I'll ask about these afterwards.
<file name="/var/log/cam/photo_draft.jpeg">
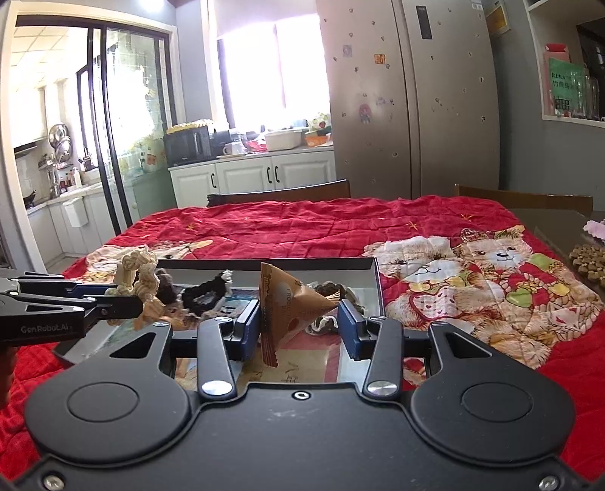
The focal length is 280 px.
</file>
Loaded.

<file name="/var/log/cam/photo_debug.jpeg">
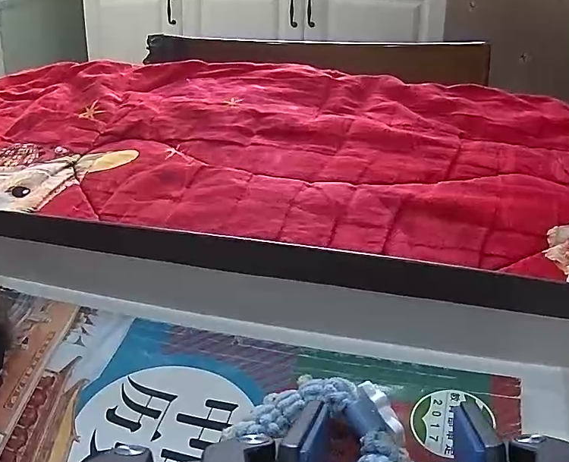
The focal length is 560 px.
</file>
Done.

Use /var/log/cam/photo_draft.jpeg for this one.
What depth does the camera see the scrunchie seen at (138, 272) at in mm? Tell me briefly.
Around 210 mm.
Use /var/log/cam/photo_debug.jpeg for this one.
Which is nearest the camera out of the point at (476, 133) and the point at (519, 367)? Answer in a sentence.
The point at (519, 367) is closer.
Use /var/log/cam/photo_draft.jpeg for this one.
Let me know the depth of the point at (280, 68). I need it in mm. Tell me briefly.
Approximately 1992 mm.
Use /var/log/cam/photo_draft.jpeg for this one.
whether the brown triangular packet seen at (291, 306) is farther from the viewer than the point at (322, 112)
No
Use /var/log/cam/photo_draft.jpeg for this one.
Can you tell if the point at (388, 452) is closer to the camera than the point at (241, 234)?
Yes
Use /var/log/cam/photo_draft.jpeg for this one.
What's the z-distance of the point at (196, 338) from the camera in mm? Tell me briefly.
Estimated at 85 mm.
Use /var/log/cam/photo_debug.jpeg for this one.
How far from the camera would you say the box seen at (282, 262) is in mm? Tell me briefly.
Approximately 221 mm.
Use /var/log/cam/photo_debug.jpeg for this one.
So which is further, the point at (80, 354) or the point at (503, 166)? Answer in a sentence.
The point at (503, 166) is farther.
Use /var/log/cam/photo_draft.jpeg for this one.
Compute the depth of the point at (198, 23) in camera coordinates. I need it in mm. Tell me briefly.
1849 mm or so.
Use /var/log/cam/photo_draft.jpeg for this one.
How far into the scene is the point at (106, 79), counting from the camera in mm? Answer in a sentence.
It's about 1371 mm away.
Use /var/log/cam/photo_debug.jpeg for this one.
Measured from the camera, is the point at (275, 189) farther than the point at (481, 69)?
No
